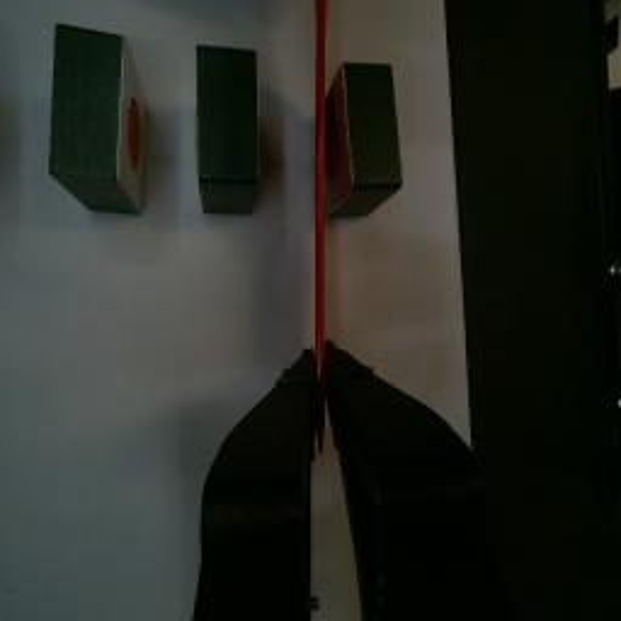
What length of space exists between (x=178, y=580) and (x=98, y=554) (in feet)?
0.099

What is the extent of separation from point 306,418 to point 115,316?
0.090 m

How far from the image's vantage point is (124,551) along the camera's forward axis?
14.0cm

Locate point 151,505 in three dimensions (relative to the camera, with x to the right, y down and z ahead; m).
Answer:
(-0.062, 0.056, 0.142)

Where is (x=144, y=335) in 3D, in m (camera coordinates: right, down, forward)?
(-0.065, 0.007, 0.144)

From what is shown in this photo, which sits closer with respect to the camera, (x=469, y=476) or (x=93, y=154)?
(x=469, y=476)

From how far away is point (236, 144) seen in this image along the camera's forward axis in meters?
0.118

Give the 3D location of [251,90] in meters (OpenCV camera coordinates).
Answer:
(-0.020, -0.053, 0.119)

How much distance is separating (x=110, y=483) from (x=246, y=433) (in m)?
0.084

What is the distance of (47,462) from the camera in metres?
0.137

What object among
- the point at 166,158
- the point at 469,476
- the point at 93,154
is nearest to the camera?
the point at 469,476

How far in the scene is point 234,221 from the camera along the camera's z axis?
0.152 meters

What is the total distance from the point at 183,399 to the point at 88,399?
0.034 m

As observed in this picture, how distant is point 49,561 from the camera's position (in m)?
0.135

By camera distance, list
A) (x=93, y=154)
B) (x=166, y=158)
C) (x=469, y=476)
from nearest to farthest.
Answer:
(x=469, y=476) < (x=93, y=154) < (x=166, y=158)

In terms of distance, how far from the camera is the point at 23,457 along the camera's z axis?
0.135 m

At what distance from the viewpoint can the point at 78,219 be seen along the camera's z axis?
0.464ft

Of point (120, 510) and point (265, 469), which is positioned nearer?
point (265, 469)

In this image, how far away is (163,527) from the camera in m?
0.143

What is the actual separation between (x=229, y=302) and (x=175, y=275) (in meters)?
0.022

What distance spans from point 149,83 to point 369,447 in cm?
13.6

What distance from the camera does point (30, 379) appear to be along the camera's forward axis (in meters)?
0.137

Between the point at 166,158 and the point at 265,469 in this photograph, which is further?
the point at 166,158
